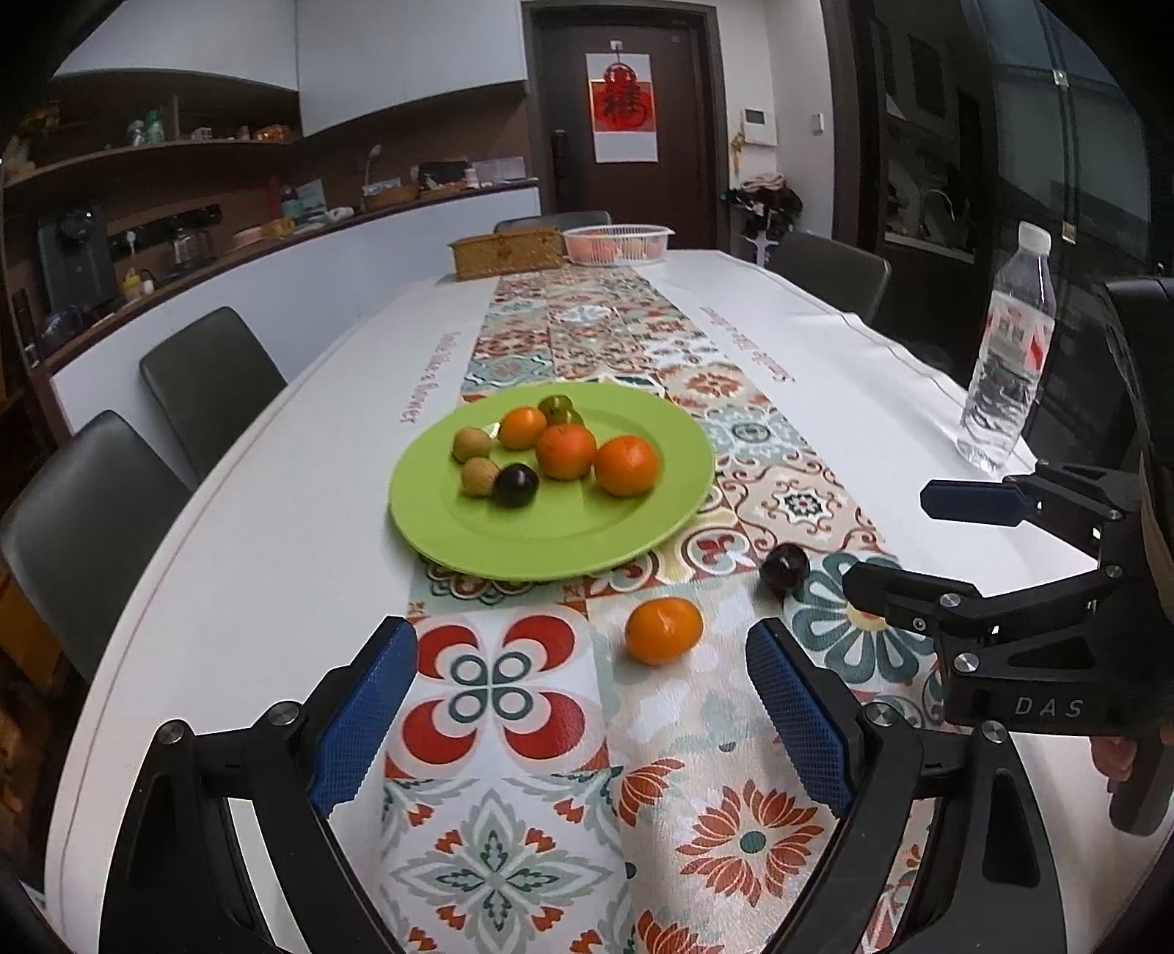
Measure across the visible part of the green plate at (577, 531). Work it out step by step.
Real span ~ 21.0 cm
Opposite edges: (389, 506), (713, 457)
Span in the image = sqrt((713 - 389)**2 + (506 - 457)**2) = 328 px
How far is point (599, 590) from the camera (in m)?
0.234
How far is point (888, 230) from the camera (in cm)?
153.4
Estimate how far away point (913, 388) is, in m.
0.403
